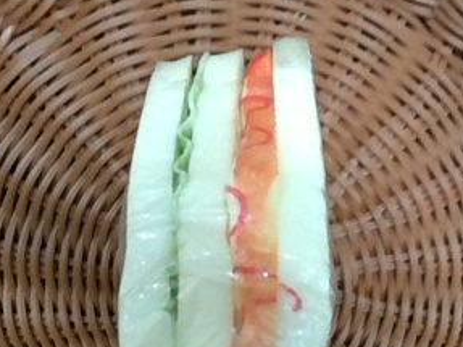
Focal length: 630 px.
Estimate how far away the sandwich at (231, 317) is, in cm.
14.0
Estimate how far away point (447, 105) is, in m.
0.21
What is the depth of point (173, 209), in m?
0.14
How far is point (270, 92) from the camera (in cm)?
15.9
